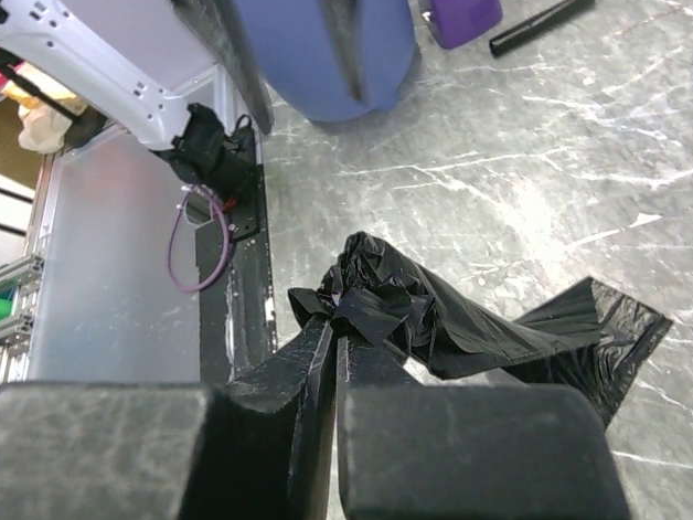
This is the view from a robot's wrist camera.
### Camera-to-point at 365,136 range? Reply in plain English.
The depth of the point at 365,136 is 591 mm.

### Compared with the point at 420,173, is the point at 163,177 farther from the camera? Return a boolean.
true

### How big is the depth gap between the point at 503,285 and the point at 227,458? Reply in plain English.
Behind the point at 227,458, at a greater camera distance, sits the point at 503,285, by 403 mm.

### In this picture, how far from the camera is the point at 669,110? Reply in plain English.
From the lens, the point at 669,110 is about 427 mm away.

### Judging from the image, how far is the point at 227,458 from the point at 163,177? Reply in plain English.
Going straight from the point at 227,458 to the point at 163,177 covers 800 mm.

### How far are the point at 365,136 and the point at 669,110 from each other? Reply in plain English.
Measured point to point, the point at 365,136 and the point at 669,110 are 343 mm apart.

### depth from camera for the point at 362,109
Reply in plain English.
The distance between the lens and the point at 362,109 is 571 mm.

### distance the point at 420,173 and the point at 503,285
Reply in plain English.
The distance separating the point at 420,173 and the point at 503,285 is roughly 174 mm.

